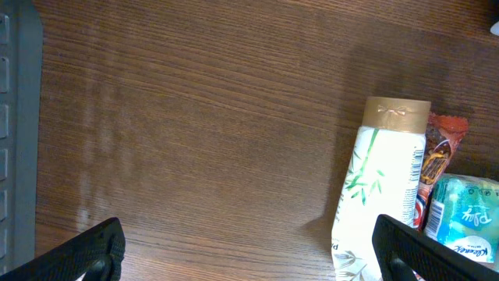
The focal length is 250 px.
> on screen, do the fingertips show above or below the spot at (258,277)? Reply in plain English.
In the frame, the fingertips are above the spot at (258,277).
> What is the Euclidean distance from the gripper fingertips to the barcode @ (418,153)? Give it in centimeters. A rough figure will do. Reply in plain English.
The barcode @ (418,153) lies roughly 17 centimetres from the fingertips.
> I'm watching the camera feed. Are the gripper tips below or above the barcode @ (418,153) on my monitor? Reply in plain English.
The gripper tips appear below the barcode @ (418,153) in the picture.
